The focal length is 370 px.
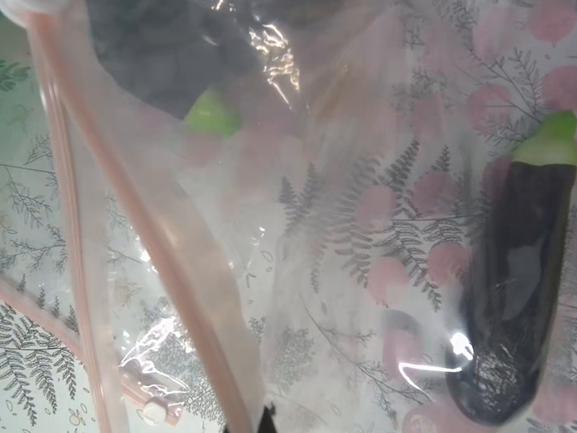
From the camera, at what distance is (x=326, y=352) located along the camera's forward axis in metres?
0.234

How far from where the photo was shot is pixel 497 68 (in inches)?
9.28

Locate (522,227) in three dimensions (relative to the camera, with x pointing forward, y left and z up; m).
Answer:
(0.226, -0.131, -0.006)

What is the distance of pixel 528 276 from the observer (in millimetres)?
225

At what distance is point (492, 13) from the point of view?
0.778ft

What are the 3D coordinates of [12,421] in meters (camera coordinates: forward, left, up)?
(0.244, 0.203, -0.140)

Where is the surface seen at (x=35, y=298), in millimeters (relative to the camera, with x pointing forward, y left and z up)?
(246, 185, -56)

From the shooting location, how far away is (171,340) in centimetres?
24.0

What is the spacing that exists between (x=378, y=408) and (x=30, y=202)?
273mm

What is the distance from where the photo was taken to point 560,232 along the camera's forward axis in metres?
0.224

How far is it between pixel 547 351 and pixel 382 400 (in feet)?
0.313

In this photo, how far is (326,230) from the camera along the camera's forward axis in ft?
0.773

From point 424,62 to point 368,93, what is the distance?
3.8 cm

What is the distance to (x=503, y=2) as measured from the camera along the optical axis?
0.237m

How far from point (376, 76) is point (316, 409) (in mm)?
197

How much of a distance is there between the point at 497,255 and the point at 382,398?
0.342ft

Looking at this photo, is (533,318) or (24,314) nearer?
(533,318)

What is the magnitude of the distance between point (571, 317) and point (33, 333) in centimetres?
34.6

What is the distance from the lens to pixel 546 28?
0.235 meters
